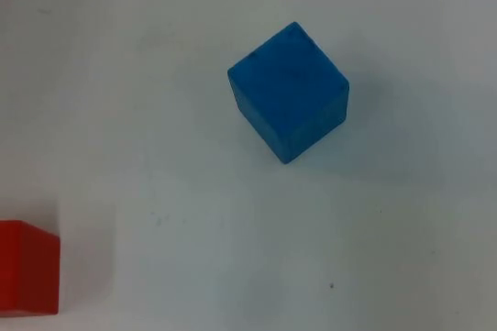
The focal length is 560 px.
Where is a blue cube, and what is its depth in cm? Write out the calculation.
Position in the image: (289, 93)
Edge pixels: (258, 48), (324, 136)
Size in pixels = sqrt((324 - 258)**2 + (136 - 48)**2) = 110 px
True size ~ 6.6 cm
Depth = focal length * true size / size in pixels = 560 * 6.6 / 110 = 33.6 cm
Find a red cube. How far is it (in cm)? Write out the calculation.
Position in the image: (27, 268)
Edge pixels: (30, 224), (30, 314)
Size in pixels = 314 - 224 = 90 px
True size ~ 4.9 cm
Depth = focal length * true size / size in pixels = 560 * 4.9 / 90 = 30.5 cm
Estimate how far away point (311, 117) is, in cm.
30.6
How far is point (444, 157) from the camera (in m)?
0.349
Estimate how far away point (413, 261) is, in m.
0.334
